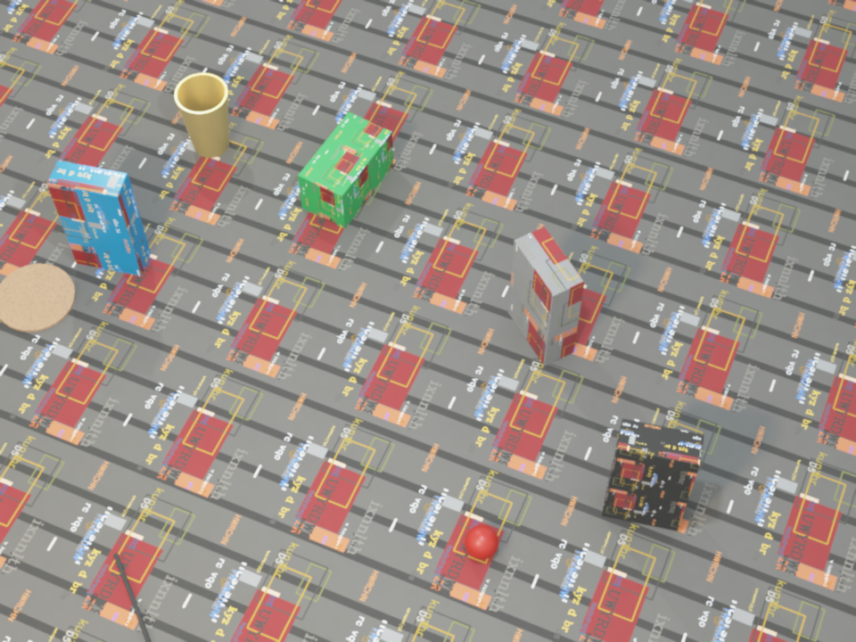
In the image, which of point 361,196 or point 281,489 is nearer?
point 281,489

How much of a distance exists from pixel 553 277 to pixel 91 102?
76.1 cm

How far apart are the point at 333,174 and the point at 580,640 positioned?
26.61 inches

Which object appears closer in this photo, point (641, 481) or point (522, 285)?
point (641, 481)

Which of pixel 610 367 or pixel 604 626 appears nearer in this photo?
pixel 604 626

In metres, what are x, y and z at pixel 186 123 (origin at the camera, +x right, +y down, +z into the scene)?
(-0.322, -0.264, 1.952)

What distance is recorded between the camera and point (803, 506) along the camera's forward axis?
1730mm

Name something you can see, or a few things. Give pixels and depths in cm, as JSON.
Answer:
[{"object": "coaster", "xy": [36, 297], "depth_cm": 188.7}]

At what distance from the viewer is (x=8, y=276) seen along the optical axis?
1.904 m

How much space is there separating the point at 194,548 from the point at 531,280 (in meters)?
0.506

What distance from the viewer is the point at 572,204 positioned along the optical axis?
6.451 ft

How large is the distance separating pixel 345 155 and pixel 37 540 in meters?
0.624

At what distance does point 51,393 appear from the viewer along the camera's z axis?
1816 mm

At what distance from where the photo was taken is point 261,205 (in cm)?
196.8

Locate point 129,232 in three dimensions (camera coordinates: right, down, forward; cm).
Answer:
(-37.3, -11.1, 182.9)

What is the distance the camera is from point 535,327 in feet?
5.908

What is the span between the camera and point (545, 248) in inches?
68.12

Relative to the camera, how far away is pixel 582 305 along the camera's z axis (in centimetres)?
188.1
